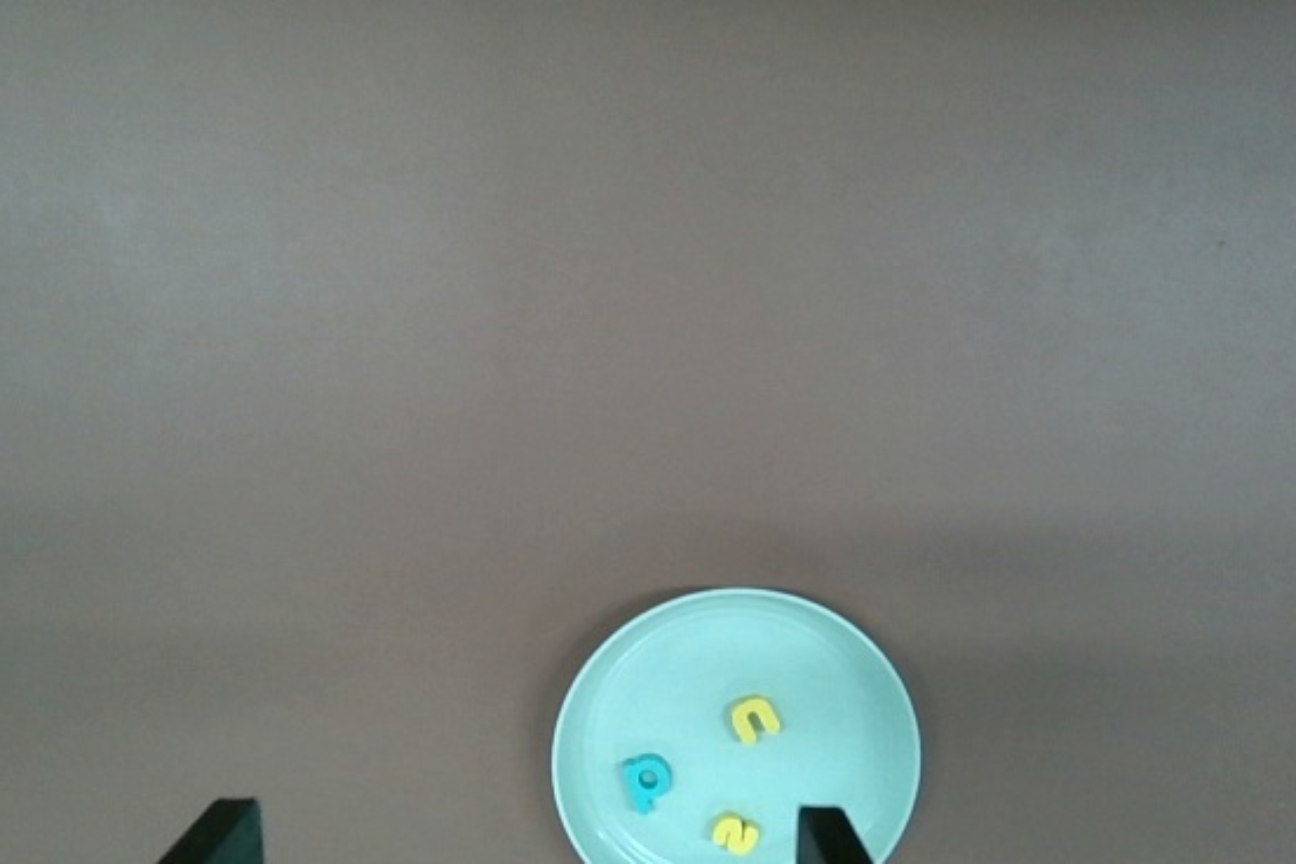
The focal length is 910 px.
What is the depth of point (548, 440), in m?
0.487
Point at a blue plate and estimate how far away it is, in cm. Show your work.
Location: (656, 691)
Edges: (585, 858), (882, 655)
Size in the image = √((882 - 585)² + (858 - 655)²) = 360 px
Physical size ≈ 19.7 cm
Distance = focal length × physical size / size in the image = 910 × 19.7 / 360 = 49.8 cm
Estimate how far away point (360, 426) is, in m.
0.488
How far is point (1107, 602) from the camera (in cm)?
49.4
